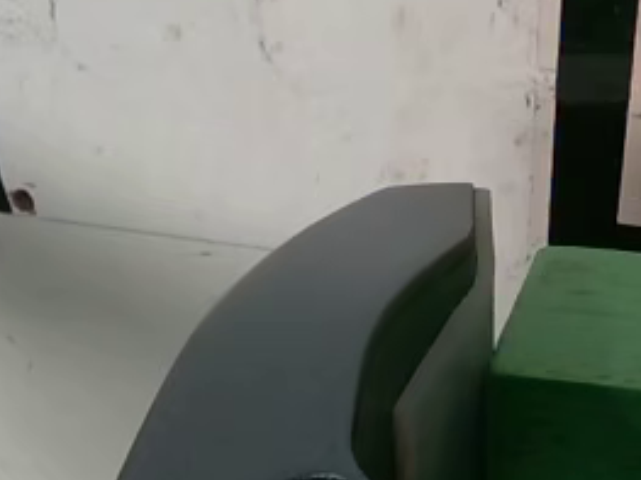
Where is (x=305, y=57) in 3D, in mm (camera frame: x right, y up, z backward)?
(-3, 47, -256)

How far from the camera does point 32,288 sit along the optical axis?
1.092 ft

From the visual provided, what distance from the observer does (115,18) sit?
0.27 m

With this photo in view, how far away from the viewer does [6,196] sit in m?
0.32

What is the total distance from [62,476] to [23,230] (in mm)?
110

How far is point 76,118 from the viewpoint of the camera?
29.1 cm

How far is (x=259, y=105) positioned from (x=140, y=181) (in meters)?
0.05

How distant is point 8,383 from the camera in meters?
0.36

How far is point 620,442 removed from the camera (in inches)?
4.22

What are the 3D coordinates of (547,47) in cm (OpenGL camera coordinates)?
(5.6, 4.7, -23.1)

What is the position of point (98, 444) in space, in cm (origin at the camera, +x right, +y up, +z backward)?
(-8.1, -7.6, -36.1)

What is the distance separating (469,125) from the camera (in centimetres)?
24.8

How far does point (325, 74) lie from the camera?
25.6 centimetres

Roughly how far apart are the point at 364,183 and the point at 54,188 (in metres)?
0.10

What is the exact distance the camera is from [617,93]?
0.754ft

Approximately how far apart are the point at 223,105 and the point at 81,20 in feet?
0.14
